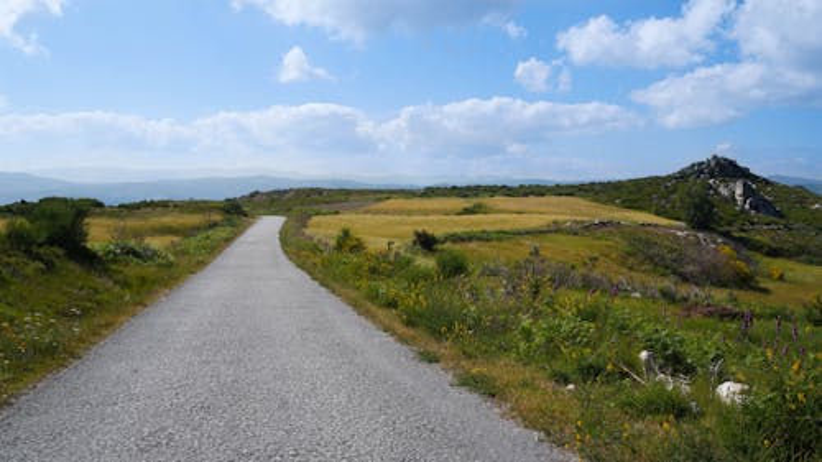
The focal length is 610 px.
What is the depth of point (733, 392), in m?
6.348
